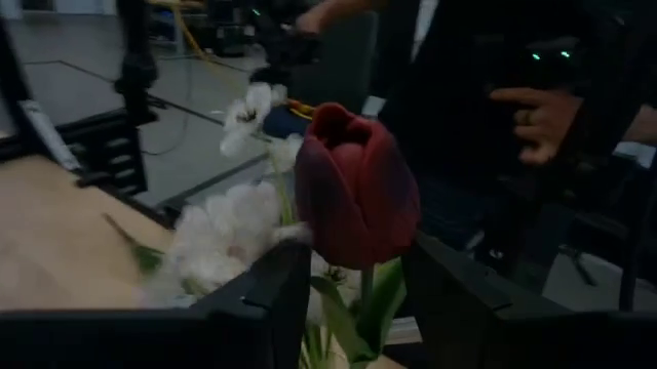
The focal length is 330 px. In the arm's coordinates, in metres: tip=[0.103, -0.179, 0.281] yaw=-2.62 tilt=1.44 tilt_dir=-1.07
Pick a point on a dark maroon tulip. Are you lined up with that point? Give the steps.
Dark maroon tulip: at (353, 185)
Going straight down, the gripper lands at: (361, 245)
Error right in the image ≈ -0.007 m
Error up in the image ≈ -0.008 m (measured in the arm's xy plane; from this camera angle, the point appears above the landing spot)
Image right, in the arm's axes = (cos(yaw), sin(yaw)) = (cos(-2.62), sin(-2.62)) = (-0.867, -0.498)
Image up, in the arm's axes = (-sin(yaw), cos(yaw)) = (0.498, -0.867)
Move = error right × image right + error up × image up = -0.007 × (-0.867, -0.498) + (-0.008) × (0.498, -0.867) = (0.002, 0.010) m
Goal = tip + move = (0.103, -0.179) + (0.002, 0.010) = (0.105, -0.169) m
Distance to move = √(0.002² + 0.010²) = 0.010 m
Lined up (within 0.02 m)? 0.010 < 0.02, so yes
